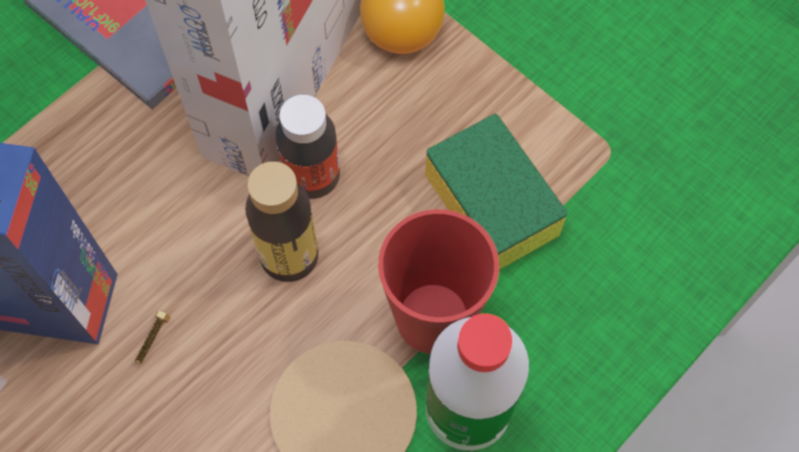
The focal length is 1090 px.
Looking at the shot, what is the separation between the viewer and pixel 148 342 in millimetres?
751

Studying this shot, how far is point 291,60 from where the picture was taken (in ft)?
2.454

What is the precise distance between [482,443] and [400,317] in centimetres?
10.4

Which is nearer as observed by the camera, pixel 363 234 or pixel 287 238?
pixel 287 238

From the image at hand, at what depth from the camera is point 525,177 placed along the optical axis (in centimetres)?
76.5

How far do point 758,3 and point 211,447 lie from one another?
547 millimetres

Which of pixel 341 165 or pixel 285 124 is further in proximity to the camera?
pixel 341 165

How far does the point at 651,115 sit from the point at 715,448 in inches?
26.97

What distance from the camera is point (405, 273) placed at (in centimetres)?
73.7

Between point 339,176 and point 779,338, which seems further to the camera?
point 779,338

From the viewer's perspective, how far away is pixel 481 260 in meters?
0.700

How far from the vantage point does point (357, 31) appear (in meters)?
0.860

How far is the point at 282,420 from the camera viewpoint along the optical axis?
0.733m

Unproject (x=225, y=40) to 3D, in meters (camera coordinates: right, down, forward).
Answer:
(-0.101, -0.108, 0.633)

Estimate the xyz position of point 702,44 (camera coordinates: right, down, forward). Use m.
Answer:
(0.239, -0.143, 0.857)

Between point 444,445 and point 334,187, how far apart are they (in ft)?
0.677

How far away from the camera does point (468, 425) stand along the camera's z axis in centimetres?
66.3

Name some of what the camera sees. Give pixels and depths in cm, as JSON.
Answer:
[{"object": "cup", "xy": [436, 273], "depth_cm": 75.6}]
